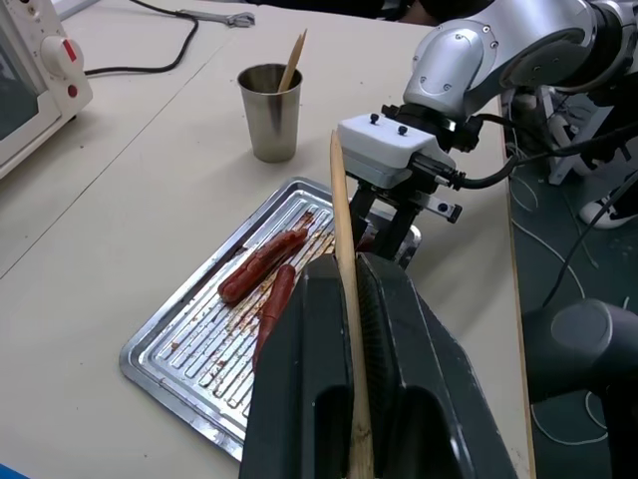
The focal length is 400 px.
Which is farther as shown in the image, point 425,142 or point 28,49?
point 28,49

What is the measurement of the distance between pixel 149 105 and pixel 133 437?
0.40 metres

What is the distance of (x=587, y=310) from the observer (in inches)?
17.02

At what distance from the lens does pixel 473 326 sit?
292mm

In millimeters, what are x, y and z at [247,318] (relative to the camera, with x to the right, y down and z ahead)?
(-51, 56, 291)

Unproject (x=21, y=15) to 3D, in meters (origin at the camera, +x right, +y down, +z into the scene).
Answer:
(-0.280, -0.216, 0.370)

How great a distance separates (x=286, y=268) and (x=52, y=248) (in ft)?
0.71

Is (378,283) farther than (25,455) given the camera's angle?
No

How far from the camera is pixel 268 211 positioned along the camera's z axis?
369 millimetres

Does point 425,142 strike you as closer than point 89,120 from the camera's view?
Yes

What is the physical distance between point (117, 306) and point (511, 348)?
296 mm

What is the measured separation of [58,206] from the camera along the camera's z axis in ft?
1.25

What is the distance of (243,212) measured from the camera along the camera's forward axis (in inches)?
14.67

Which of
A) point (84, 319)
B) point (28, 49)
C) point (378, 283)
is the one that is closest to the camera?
point (378, 283)

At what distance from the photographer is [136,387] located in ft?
0.85

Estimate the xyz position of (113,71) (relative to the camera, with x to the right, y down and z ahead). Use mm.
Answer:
(-287, -241, 548)

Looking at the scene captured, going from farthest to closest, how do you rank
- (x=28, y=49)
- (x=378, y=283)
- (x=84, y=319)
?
(x=28, y=49) → (x=84, y=319) → (x=378, y=283)

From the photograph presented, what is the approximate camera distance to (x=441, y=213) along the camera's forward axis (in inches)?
10.99

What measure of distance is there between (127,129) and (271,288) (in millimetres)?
296

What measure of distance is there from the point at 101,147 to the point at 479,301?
422 millimetres

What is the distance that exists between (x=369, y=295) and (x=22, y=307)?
1.089ft

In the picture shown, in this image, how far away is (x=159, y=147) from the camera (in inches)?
17.36

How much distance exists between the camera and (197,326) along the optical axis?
0.29 metres
